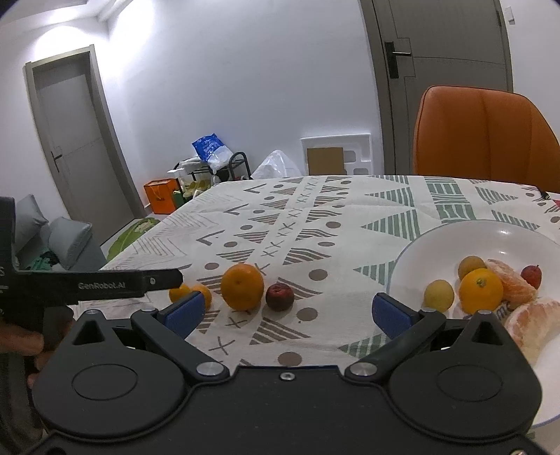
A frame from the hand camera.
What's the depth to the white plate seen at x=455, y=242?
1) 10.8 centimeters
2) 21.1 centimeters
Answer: 2) 21.1 centimeters
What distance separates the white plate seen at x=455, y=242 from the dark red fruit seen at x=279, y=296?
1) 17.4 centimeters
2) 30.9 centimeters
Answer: 1) 17.4 centimeters
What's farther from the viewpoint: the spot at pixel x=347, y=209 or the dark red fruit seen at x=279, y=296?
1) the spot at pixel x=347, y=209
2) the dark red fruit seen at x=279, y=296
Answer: 1) the spot at pixel x=347, y=209
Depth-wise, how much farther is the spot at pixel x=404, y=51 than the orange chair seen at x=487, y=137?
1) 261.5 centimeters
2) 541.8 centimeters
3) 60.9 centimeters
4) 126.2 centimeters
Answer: 3) 60.9 centimeters
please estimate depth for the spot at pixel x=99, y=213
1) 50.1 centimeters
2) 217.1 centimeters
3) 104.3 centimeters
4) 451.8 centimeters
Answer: 2) 217.1 centimeters
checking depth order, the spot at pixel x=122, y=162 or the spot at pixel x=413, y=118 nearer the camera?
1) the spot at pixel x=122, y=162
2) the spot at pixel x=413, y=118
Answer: 2) the spot at pixel x=413, y=118
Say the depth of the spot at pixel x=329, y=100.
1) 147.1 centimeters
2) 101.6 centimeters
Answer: 1) 147.1 centimeters
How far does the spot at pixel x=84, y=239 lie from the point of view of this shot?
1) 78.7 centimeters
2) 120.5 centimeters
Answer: 2) 120.5 centimeters
